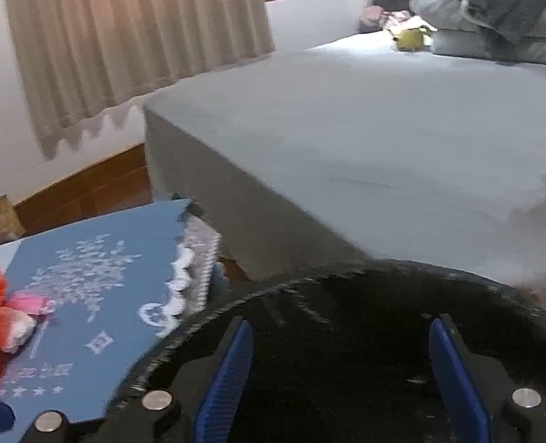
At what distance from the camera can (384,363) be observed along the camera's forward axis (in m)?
0.314

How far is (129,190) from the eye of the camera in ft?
7.161

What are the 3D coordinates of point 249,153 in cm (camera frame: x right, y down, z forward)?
(-5.3, -14.6, 83.5)

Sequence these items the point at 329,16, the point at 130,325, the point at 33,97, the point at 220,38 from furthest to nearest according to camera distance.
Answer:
the point at 329,16
the point at 220,38
the point at 33,97
the point at 130,325

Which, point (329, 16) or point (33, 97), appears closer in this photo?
point (33, 97)

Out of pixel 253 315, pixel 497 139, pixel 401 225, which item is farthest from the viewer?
pixel 497 139

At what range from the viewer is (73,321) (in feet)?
1.243

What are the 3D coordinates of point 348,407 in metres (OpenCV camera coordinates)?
(0.062, 0.166, 0.315)

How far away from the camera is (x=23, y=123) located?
6.182 ft

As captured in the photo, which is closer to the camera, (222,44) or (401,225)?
(401,225)

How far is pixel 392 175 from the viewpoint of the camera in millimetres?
556

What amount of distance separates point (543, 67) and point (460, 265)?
1.006 meters

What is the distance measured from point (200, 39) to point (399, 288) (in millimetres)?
2225

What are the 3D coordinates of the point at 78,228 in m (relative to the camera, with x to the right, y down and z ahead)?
(-0.313, 0.011, 0.570)

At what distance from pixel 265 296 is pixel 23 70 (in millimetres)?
2169

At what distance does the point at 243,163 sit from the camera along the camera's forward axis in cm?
81.6

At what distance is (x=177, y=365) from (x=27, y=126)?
221.8 centimetres

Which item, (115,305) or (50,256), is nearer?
(115,305)

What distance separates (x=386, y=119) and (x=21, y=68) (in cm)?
199.9

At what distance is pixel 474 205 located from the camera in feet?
1.466

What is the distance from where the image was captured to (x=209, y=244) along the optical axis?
0.540 meters

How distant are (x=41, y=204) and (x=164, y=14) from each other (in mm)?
1319

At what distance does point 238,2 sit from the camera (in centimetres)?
214.0
